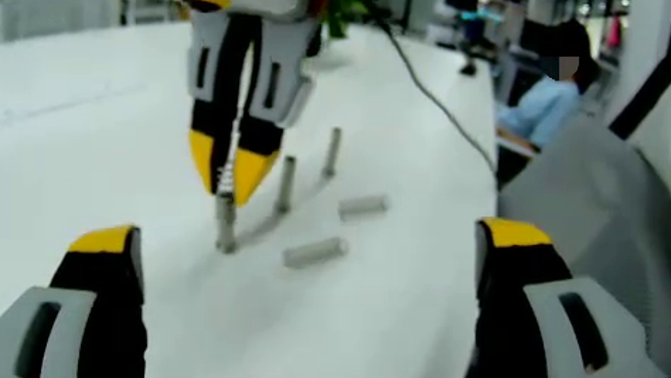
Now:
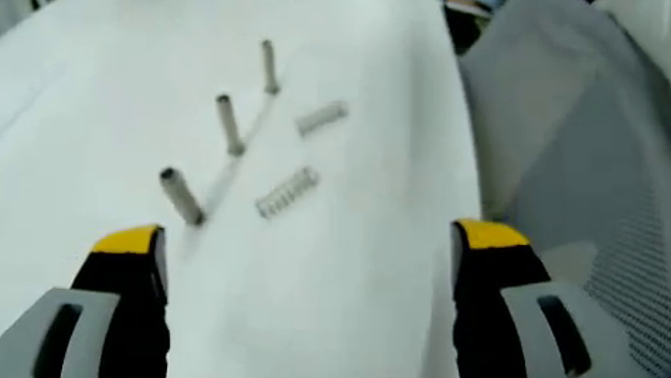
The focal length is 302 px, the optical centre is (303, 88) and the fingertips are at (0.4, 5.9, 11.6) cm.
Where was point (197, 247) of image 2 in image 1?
[220, 269]
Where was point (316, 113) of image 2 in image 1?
[361, 199]
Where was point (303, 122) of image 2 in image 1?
[347, 204]
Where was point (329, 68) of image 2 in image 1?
[383, 169]
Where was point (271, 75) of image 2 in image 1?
[331, 159]
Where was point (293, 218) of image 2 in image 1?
[315, 276]
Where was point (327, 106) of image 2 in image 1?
[372, 196]
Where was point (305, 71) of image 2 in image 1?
[362, 165]
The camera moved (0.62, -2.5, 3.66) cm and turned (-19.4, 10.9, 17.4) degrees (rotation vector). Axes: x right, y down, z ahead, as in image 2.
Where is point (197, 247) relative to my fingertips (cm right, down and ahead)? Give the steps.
Same point in image 1: (220, 269)
Lens distortion: too large to triangulate
Estimated depth ≈ 18.1 cm
Right of the camera ≈ -7.5 cm
Down from the camera ≈ 11.1 cm
Offset = (right, down, depth) - fingertips = (-7.5, 11.1, 18.1) - (0.4, 5.9, 11.6) = (-7.9, 5.2, 6.5) cm
Between the fingers? no
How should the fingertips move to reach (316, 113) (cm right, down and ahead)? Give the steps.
Same point in image 1: (361, 199)
Lens distortion: too large to triangulate
Estimated depth ≈ 27.9 cm
Right of the camera = (x - centre x) · depth / focal length = (316 - 303) · 27.9 / 302 = 1.2 cm
Down from the camera = (y - centre y) · depth / focal length = (113 - 88) · 27.9 / 302 = 2.3 cm
Offset = (right, down, depth) - fingertips = (1.2, 2.3, 27.9) - (0.4, 5.9, 11.6) = (0.8, -3.6, 16.3) cm
Between the fingers? no
